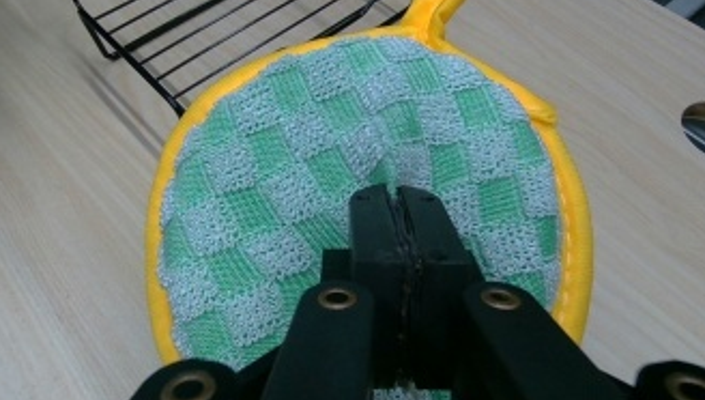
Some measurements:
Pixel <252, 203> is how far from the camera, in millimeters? 133
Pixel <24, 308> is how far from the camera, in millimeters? 236
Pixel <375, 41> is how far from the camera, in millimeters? 159
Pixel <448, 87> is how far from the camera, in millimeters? 148
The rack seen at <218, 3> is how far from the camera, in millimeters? 349
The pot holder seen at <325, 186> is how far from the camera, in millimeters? 133
